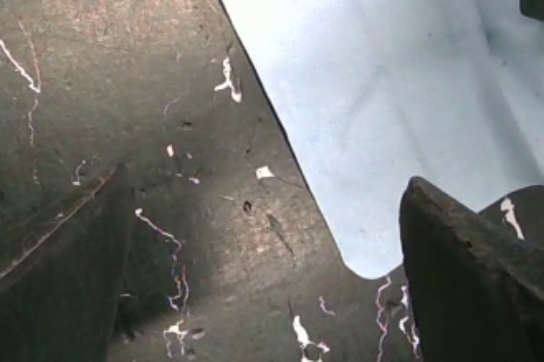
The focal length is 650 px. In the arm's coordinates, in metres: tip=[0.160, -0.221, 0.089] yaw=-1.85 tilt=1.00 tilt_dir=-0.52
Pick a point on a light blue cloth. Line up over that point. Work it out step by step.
Light blue cloth: pixel (402, 66)
Where the gripper would land: (189, 181)
Gap right in the image: about 0.081 m
Gap up in the image: about 0.043 m
Image right, in the arm's axes = (cos(yaw), sin(yaw)) = (cos(-1.85), sin(-1.85)) = (-0.276, -0.961)
Image up, in the arm's axes = (-sin(yaw), cos(yaw)) = (0.961, -0.276)
Move = gap right * image right + gap up * image up = 0.081 * (-0.276, -0.961) + 0.043 * (0.961, -0.276) = (0.019, -0.090) m
New position = tip + move = (0.160, -0.221) + (0.019, -0.090) = (0.179, -0.311) m
Length of the move = sqrt(0.019^2 + (-0.090)^2) = 0.092 m
Lined up before the move (within 0.02 m)? 0.092 >= 0.02, so no
